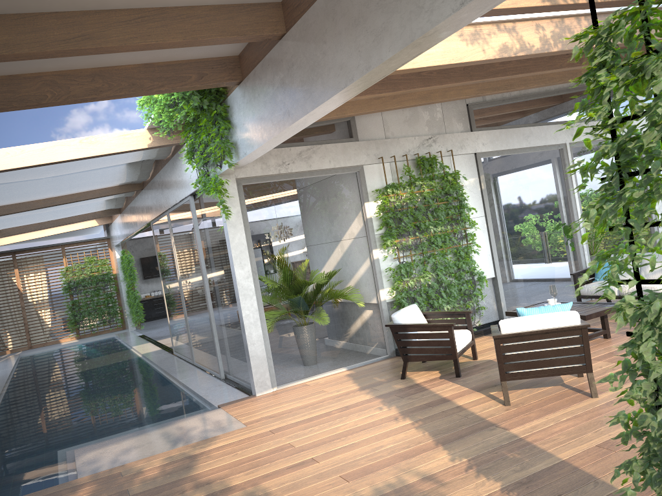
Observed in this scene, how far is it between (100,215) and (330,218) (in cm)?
995

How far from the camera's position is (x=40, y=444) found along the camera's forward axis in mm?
6753

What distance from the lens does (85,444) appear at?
643 cm

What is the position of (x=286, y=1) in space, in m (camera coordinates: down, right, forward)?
(-1.96, -0.35, 4.55)

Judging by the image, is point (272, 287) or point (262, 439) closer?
point (262, 439)

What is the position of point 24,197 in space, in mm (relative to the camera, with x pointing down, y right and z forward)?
(-878, -5364, 10046)

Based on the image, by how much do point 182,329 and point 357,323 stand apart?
164 inches

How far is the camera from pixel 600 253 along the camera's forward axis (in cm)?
245

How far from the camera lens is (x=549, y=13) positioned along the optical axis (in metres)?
6.31

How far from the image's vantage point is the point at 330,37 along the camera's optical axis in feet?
13.0

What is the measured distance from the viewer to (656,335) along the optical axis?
2204 mm

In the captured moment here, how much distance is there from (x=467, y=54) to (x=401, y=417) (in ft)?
12.0

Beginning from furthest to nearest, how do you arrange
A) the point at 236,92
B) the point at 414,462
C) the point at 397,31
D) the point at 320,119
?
the point at 320,119, the point at 236,92, the point at 414,462, the point at 397,31

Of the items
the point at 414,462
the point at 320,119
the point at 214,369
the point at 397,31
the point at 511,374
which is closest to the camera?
the point at 397,31

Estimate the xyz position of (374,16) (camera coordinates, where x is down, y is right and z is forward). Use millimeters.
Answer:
(-1400, 264, 3464)

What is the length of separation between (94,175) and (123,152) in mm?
2644

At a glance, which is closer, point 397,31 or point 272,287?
point 397,31

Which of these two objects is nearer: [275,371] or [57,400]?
[275,371]

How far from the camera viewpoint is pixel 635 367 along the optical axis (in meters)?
2.36

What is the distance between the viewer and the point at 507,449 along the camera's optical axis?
4.14 m

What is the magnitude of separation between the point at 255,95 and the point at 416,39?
2.57 meters

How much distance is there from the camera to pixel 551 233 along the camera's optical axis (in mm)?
9329

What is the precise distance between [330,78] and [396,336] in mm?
3400
